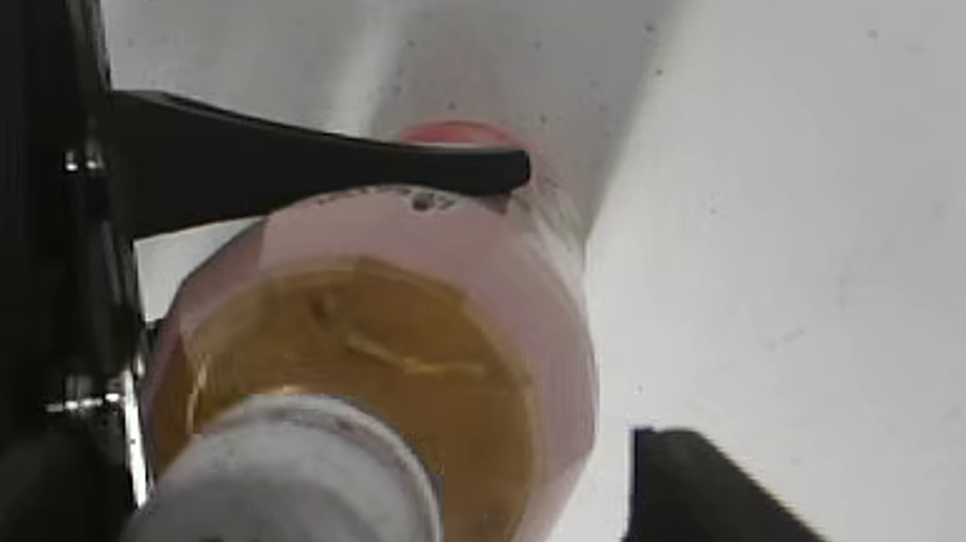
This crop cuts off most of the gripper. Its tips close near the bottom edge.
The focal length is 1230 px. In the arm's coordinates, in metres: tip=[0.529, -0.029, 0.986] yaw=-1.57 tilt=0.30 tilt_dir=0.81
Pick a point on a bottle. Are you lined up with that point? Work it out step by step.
Bottle: at (387, 365)
Where the gripper would land: (358, 526)
Error right in the picture ≈ -0.001 m
Error up in the picture ≈ 0.010 m
Picture right, in the arm's axes = (cos(yaw), sin(yaw)) = (cos(-1.57), sin(-1.57)) = (0.001, -1.000)
Picture up, in the arm's axes = (-sin(yaw), cos(yaw)) = (1.000, 0.001)
Move = error right × picture right + error up × picture up = -0.001 × (0.001, -1.000) + 0.010 × (1.000, 0.001) = (0.010, 0.001) m
New position = tip + move = (0.529, -0.029) + (0.010, 0.001) = (0.539, -0.028) m
Length of the move = √(0.010² + 0.001²) = 0.010 m
Lined up (within 0.02 m)? 0.010 < 0.02, so yes
